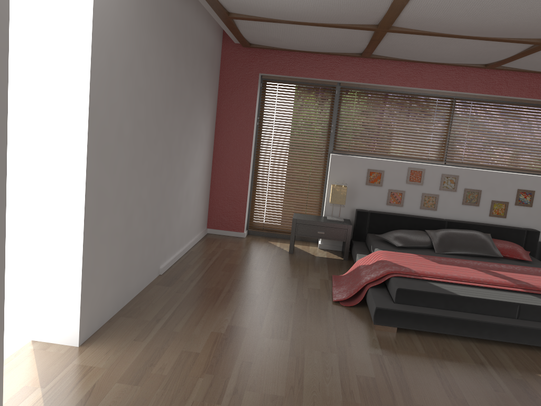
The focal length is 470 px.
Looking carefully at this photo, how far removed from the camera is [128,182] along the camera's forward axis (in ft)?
10.9

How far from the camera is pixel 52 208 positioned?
273 cm

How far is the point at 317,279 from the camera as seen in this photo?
4649 millimetres

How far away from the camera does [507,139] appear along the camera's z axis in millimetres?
5832

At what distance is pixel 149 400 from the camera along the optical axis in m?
2.37

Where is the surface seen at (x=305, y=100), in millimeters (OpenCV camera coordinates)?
(455, -1330, 6062)

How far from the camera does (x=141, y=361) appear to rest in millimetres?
2745

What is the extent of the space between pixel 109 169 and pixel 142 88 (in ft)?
2.47

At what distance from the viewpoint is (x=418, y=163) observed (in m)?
5.87

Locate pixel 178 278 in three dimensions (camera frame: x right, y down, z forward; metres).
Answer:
(-0.84, 0.69, 4.27)

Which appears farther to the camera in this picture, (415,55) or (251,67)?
(251,67)

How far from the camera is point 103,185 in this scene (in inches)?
115

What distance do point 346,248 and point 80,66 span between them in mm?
3719

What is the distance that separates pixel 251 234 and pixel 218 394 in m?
3.91

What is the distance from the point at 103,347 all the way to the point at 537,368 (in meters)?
2.86

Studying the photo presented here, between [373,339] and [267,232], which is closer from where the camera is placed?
[373,339]

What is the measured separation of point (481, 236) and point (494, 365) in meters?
2.21

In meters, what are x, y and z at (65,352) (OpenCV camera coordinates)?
(-1.20, 0.88, 2.75)

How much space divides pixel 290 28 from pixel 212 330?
109 inches

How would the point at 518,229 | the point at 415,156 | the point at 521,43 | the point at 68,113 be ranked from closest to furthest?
the point at 68,113, the point at 521,43, the point at 518,229, the point at 415,156

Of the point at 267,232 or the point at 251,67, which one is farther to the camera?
the point at 267,232

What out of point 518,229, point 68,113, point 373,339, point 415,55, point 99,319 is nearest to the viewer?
point 68,113

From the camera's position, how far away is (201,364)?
9.11 feet
